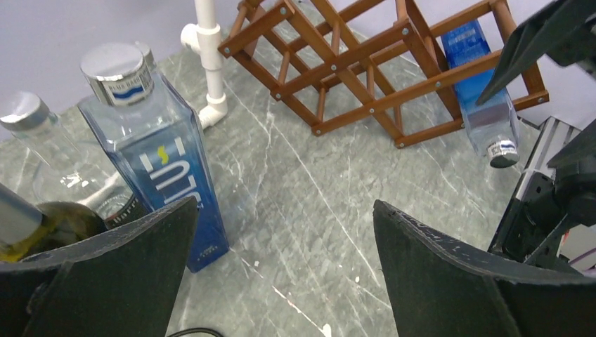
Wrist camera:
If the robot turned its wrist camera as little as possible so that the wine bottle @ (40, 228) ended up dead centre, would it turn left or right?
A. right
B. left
B.
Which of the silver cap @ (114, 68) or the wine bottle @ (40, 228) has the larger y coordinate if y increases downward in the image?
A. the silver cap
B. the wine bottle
B.
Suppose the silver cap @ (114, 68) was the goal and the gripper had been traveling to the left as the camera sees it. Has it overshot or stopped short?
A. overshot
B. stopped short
B.
